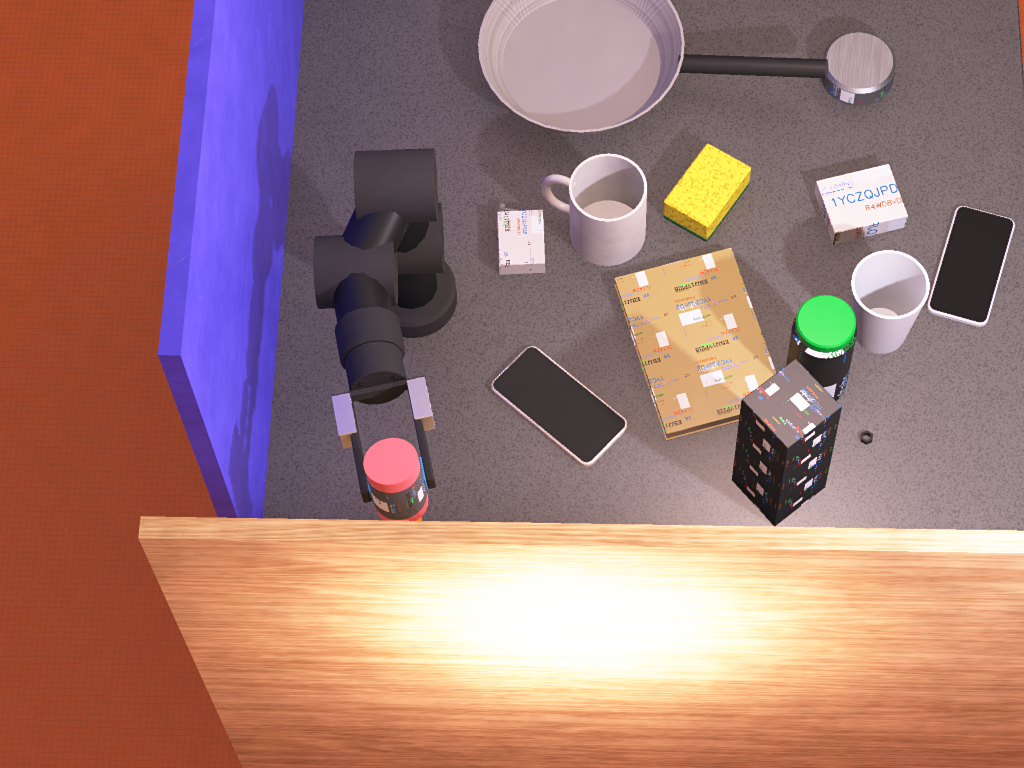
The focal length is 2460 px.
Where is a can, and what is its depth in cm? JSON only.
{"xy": [859, 68], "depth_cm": 284.3}
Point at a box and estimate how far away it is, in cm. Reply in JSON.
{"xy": [860, 204], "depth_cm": 277.4}
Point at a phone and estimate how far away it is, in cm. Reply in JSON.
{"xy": [971, 266], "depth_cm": 275.7}
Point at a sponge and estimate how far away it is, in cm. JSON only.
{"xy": [706, 192], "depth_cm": 277.5}
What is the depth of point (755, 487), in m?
2.611
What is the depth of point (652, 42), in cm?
290.4
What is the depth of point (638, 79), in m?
2.883
